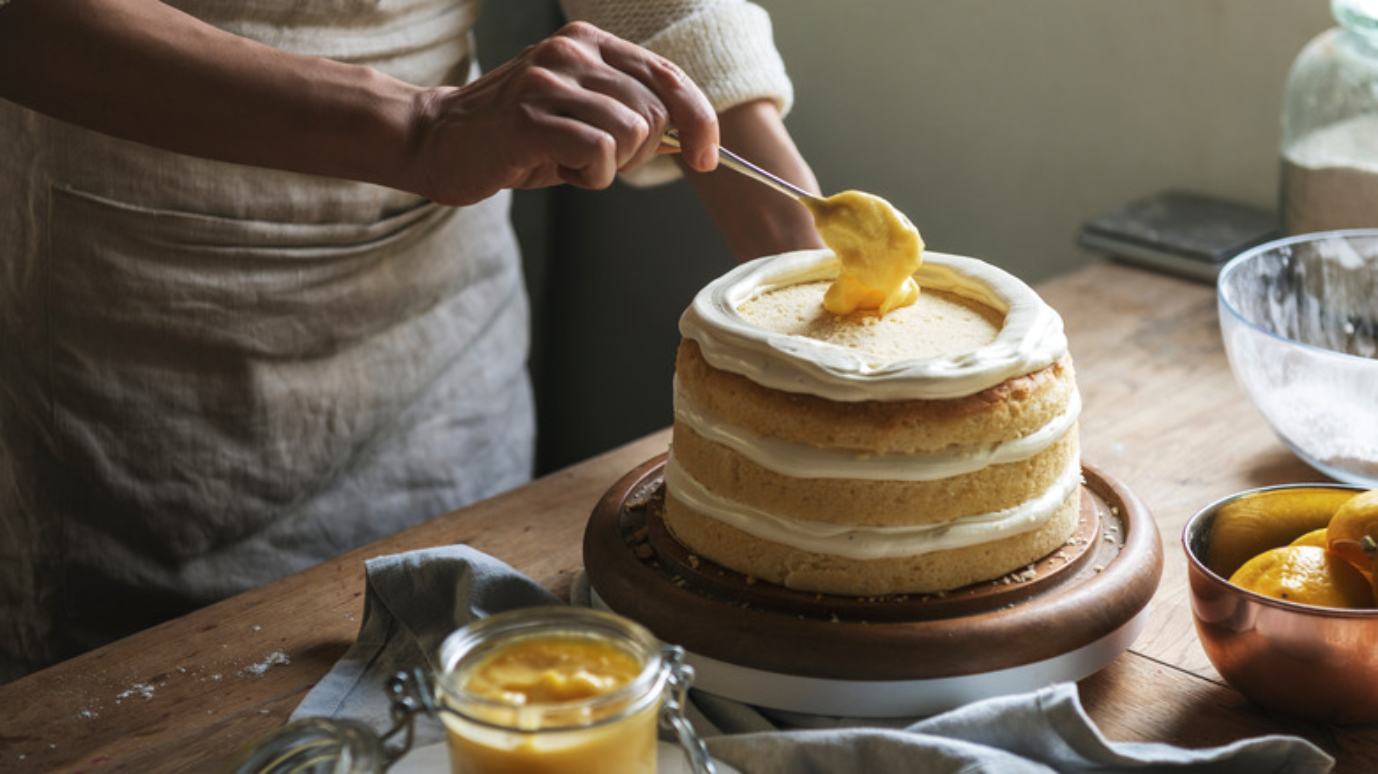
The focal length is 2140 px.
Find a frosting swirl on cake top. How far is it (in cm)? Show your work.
Position in the image: (871, 366)
Endpoints: (681, 331), (1066, 338)
Apparent size = √((1066 − 681)² + (338 − 331)²) = 385 px
Physical size ≈ 19.1 cm
Depth = focal length × physical size / apparent size = 2140 × 19.1 / 385 = 106.2 cm
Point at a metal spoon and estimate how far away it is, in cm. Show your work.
Position in the image: (749, 170)
Endpoints: (665, 133), (822, 202)
Apparent size = √((822 − 665)² + (202 − 133)²) = 171 px
Physical size ≈ 9.4 cm
Depth = focal length × physical size / apparent size = 2140 × 9.4 / 171 = 117.6 cm
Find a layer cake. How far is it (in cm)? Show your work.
Position in the image: (873, 432)
Endpoints: (675, 424), (1075, 435)
Apparent size = √((1075 − 675)² + (435 − 424)²) = 400 px
Physical size ≈ 19.8 cm
Depth = focal length × physical size / apparent size = 2140 × 19.8 / 400 = 105.9 cm
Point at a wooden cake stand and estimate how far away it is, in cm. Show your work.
Position in the image: (880, 629)
Endpoints: (594, 603), (1140, 619)
Apparent size = √((1140 − 594)² + (619 − 603)²) = 546 px
Physical size ≈ 26.6 cm
Depth = focal length × physical size / apparent size = 2140 × 26.6 / 546 = 104.3 cm
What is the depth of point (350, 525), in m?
1.518
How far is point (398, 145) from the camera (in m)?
1.144
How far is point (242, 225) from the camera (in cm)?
138.6
